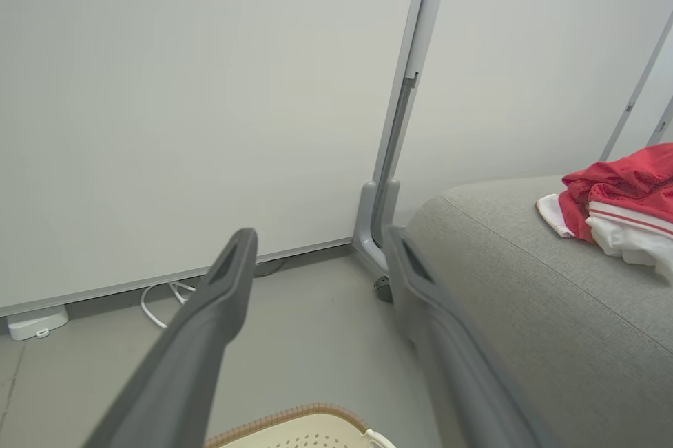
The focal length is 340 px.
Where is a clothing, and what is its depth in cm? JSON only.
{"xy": [654, 202], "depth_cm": 38.3}
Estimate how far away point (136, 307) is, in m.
0.703
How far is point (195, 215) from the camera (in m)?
0.656
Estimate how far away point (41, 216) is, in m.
0.526
